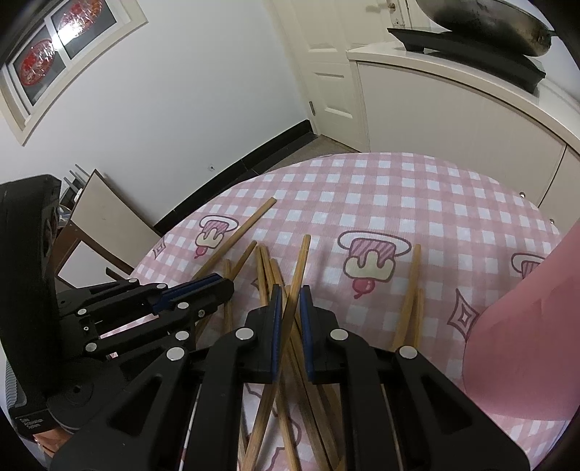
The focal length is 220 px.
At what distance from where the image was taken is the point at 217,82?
41.15 inches

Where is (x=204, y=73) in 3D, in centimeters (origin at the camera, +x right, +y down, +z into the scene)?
(-48.9, -93.4, 96.9)

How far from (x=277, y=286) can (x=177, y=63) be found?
1370 millimetres

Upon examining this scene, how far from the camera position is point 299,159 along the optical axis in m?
1.439

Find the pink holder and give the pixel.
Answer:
[526,326]

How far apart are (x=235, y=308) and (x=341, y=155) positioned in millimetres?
182

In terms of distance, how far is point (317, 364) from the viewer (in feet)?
0.224

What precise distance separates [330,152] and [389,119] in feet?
3.569

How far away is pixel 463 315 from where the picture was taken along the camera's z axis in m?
0.103

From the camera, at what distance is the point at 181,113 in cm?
106.2

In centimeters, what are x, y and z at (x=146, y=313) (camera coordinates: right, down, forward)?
(-9.8, 5.3, 12.5)

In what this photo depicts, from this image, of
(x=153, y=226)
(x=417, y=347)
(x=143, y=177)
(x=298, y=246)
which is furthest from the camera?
(x=153, y=226)

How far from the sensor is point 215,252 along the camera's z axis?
193mm

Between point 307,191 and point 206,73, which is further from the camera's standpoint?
point 206,73

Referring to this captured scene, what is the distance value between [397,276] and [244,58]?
56.86 inches

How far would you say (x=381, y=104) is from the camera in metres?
0.341

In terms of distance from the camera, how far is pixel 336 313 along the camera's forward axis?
0.136m

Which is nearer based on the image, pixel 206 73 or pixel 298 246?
pixel 298 246

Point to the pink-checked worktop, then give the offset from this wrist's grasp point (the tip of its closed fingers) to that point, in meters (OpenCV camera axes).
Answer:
(399, 188), offset (0.094, -0.077, 0.045)
